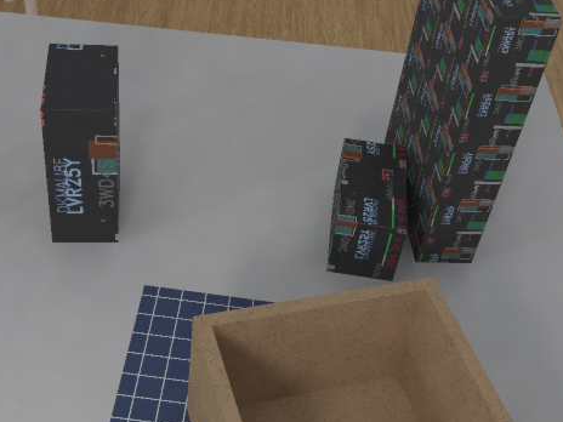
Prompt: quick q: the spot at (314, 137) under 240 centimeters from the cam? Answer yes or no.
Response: yes

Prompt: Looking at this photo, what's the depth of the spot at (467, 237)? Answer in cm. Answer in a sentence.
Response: Seen from the camera, the spot at (467, 237) lies at a depth of 89.2 centimeters.

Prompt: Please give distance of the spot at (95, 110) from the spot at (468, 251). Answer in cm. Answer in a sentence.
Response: The 3D distance between the spot at (95, 110) and the spot at (468, 251) comes to 39.6 centimeters.

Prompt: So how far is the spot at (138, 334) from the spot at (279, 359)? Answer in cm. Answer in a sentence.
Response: In the real scene, the spot at (138, 334) and the spot at (279, 359) are separated by 14.9 centimeters, point to point.

